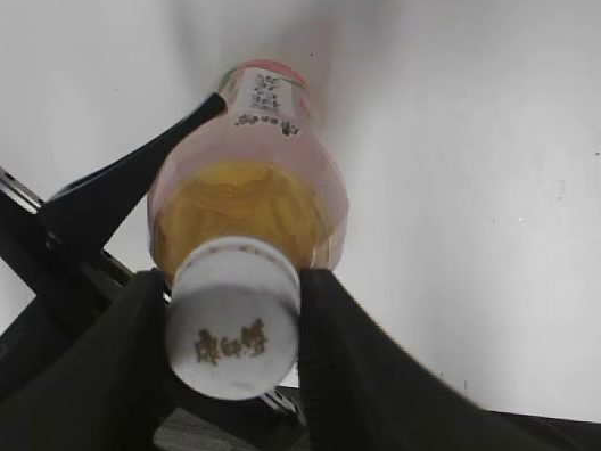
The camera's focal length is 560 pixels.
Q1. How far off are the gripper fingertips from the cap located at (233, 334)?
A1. Distance is 10 mm.

